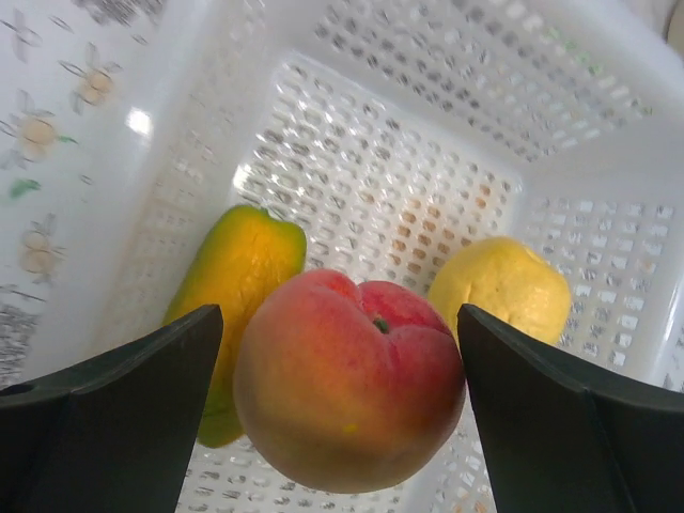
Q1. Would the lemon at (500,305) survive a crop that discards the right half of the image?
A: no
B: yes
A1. A

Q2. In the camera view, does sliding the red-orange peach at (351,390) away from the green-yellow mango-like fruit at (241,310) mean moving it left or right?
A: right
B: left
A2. A

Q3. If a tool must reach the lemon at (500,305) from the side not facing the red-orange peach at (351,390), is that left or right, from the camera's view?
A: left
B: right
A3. B

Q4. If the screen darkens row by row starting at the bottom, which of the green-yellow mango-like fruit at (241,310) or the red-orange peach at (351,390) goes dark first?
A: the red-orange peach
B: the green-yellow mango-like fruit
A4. A

